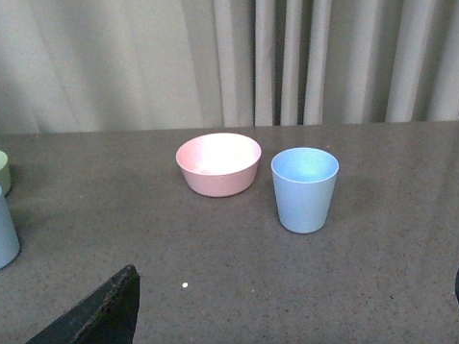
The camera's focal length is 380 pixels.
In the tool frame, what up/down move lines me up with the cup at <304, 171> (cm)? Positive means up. -14.8
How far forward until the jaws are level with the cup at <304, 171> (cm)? 34.2
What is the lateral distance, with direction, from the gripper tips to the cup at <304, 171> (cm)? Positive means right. 3.9
